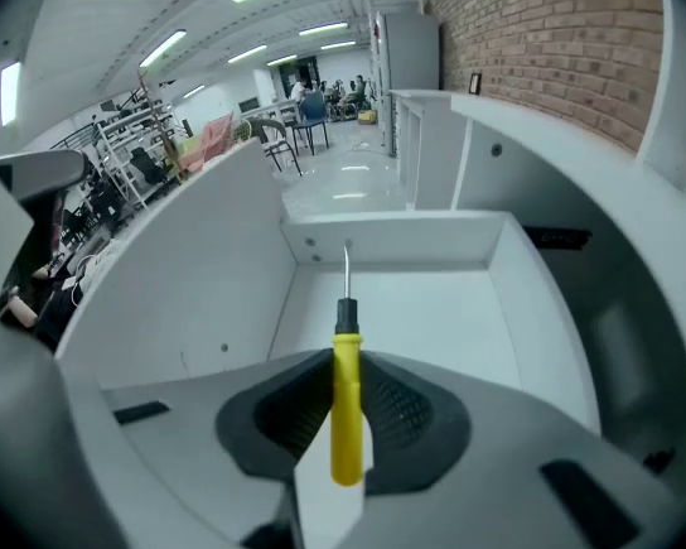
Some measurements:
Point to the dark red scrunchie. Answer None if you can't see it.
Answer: None
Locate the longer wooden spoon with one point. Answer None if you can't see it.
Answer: None
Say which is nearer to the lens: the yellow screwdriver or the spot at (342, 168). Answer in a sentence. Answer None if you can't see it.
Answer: Pretty sure it's the yellow screwdriver.
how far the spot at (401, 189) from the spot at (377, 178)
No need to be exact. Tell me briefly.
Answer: Looks like 1ft.
